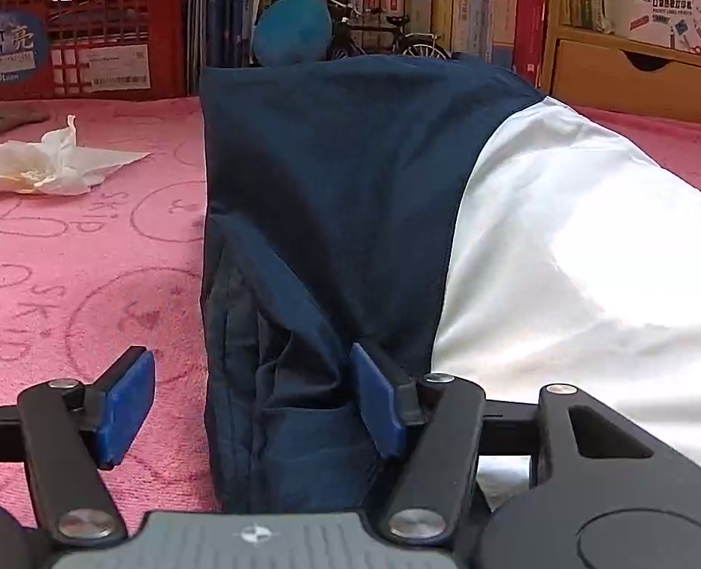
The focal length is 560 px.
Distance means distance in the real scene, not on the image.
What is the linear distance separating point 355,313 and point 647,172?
14.9 cm

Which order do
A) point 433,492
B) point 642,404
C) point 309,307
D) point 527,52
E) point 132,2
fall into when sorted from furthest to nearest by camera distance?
point 527,52
point 132,2
point 309,307
point 642,404
point 433,492

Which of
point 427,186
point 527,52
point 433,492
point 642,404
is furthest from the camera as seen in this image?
point 527,52

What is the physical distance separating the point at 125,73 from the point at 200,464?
425mm

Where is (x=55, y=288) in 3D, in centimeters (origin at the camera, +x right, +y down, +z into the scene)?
(-12.5, 0.4, 21.7)

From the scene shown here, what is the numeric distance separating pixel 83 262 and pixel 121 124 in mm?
215

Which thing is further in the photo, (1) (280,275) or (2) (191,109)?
(2) (191,109)

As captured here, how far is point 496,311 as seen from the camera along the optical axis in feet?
0.55

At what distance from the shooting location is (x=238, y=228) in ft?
0.59

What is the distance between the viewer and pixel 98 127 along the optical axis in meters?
0.40

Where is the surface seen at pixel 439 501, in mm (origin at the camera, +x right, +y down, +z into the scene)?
(12, 29, 70)

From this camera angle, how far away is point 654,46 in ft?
1.70

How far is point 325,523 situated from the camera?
6.4cm

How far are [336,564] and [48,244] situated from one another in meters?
0.24

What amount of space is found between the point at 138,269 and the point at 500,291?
154 millimetres

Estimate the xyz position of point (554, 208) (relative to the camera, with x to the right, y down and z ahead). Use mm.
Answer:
(73, -25, 190)

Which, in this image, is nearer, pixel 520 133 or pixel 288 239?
pixel 288 239

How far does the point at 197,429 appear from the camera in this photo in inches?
6.45

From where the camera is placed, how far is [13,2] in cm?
40.8

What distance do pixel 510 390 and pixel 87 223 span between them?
0.728 ft

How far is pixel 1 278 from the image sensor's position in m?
0.22

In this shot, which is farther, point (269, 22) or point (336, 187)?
point (269, 22)

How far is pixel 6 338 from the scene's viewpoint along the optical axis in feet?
0.61
